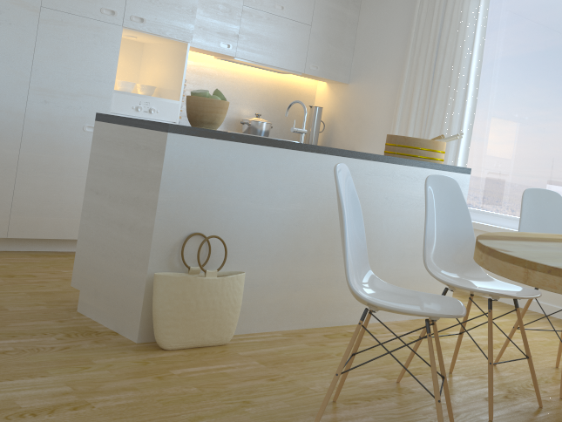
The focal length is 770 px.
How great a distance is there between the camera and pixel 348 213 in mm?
2814

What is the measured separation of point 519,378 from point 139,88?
328cm

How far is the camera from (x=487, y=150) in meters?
6.13

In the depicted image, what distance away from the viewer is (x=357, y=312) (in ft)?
14.4

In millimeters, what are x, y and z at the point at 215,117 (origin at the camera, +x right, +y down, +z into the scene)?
(-301, -431, 3522)

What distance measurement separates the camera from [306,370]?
336 cm

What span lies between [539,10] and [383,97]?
4.88ft

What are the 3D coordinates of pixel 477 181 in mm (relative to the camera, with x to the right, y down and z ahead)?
(1548, -237, 6196)

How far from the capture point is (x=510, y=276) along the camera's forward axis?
2201 mm

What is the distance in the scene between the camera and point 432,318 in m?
2.59

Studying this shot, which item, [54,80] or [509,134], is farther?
[509,134]

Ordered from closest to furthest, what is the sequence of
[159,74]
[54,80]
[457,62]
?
[54,80], [159,74], [457,62]

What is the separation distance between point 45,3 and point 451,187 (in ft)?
8.99

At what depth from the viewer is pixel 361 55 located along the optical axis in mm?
6938

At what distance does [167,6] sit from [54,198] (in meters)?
1.54

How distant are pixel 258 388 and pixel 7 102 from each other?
8.48ft

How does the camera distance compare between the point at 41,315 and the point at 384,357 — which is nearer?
the point at 41,315

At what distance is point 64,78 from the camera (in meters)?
4.81

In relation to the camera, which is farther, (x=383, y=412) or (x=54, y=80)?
(x=54, y=80)

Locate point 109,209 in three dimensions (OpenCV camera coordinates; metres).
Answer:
(-0.79, -0.01, 3.54)

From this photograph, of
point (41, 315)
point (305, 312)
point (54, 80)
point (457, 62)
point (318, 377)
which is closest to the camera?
point (318, 377)

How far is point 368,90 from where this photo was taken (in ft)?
22.5

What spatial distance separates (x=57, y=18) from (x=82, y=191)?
1.14 m
